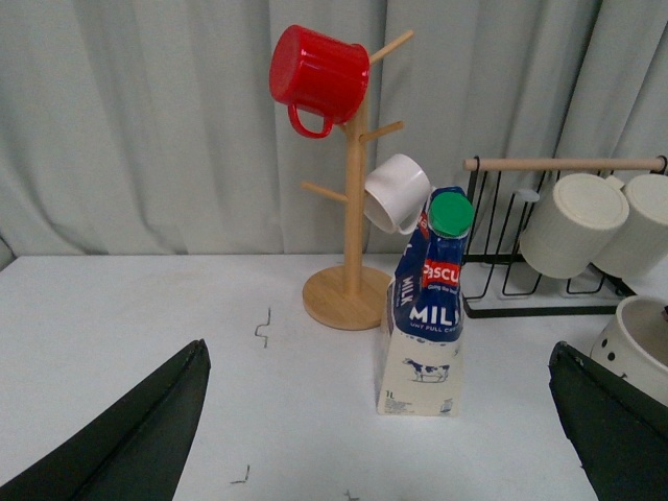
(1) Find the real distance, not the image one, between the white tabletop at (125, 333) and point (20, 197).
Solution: 0.252m
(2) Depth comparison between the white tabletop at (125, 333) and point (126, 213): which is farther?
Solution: Point (126, 213)
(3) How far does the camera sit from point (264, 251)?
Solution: 0.624m
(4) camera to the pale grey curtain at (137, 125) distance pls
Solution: 0.506m
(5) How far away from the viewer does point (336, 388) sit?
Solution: 0.416m
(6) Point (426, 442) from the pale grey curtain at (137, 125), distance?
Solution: 0.477m
